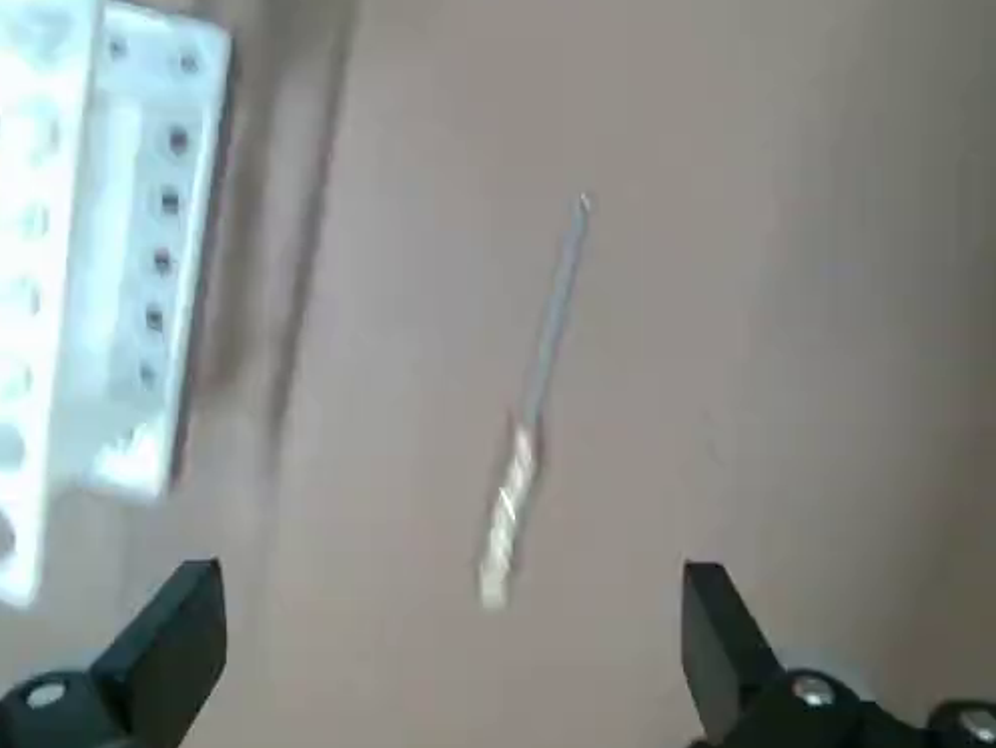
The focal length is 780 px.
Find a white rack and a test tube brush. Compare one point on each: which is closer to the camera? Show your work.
White rack: at (19, 245), depth ≈ 26.2 cm
Test tube brush: at (534, 404), depth ≈ 34.8 cm
Comparison: 26.2 < 34.8
Closer to the camera: white rack
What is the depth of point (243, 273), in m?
0.353
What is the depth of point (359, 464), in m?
0.364
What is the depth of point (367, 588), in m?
0.375
